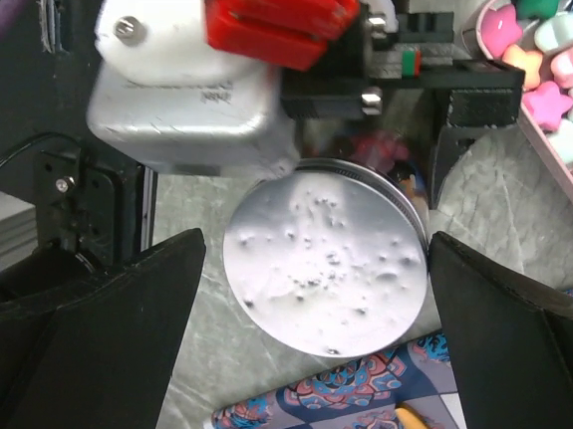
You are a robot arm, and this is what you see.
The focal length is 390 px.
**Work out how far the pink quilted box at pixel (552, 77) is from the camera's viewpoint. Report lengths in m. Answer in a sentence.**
Relative to the camera, the pink quilted box at pixel (552, 77) sits at a depth of 0.189 m.

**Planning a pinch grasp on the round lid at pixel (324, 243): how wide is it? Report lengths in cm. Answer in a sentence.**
For the round lid at pixel (324, 243), the width is 8.1 cm.

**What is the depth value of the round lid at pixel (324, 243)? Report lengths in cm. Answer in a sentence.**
The range from the camera to the round lid at pixel (324, 243) is 14.9 cm.

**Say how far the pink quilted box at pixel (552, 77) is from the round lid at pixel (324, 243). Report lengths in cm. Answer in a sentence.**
The distance separating the pink quilted box at pixel (552, 77) and the round lid at pixel (324, 243) is roughly 14.0 cm.

